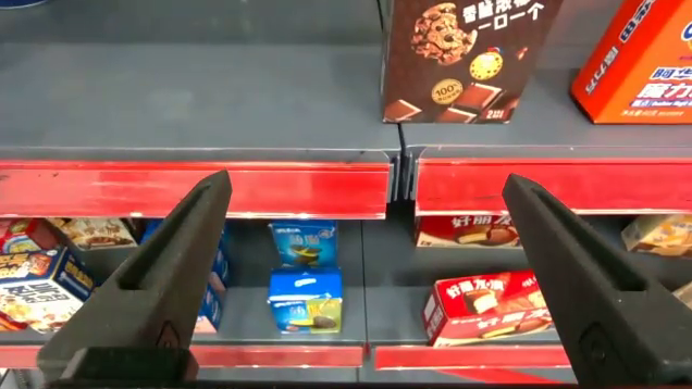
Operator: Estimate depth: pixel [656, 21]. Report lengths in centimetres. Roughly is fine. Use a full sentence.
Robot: The camera sees pixel [656, 21] at a depth of 19 cm.
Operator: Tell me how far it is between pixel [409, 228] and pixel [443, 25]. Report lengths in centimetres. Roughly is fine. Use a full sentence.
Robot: The actual distance between pixel [409, 228] and pixel [443, 25] is close to 49 cm.
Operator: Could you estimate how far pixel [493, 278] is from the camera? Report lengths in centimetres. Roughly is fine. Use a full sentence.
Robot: The photo places pixel [493, 278] at a depth of 48 cm.
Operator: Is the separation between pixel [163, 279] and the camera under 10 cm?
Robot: yes
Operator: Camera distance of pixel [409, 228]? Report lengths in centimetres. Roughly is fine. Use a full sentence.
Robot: In camera coordinates, pixel [409, 228] has a depth of 65 cm.
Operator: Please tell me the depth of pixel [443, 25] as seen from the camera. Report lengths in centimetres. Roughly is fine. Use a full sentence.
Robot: Pixel [443, 25] appears at a camera distance of 19 cm.
